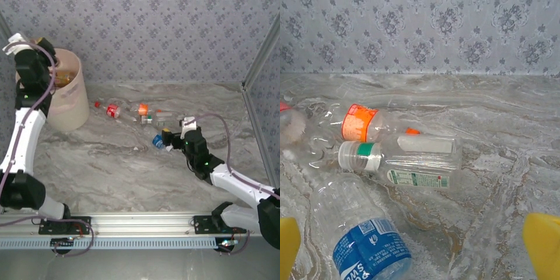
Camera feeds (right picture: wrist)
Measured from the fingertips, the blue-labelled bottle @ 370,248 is 0.117 m away.
